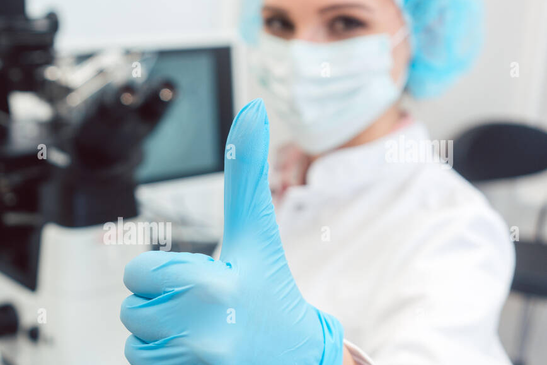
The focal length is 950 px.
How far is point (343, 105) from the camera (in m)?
0.849
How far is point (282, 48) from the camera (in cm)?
85.3
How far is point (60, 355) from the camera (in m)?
0.984
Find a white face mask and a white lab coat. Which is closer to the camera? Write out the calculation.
White face mask: pixel (329, 85), depth ~ 83.9 cm
White lab coat: pixel (396, 328), depth ~ 73.4 cm
Depths: 73.4 < 83.9
Answer: white lab coat
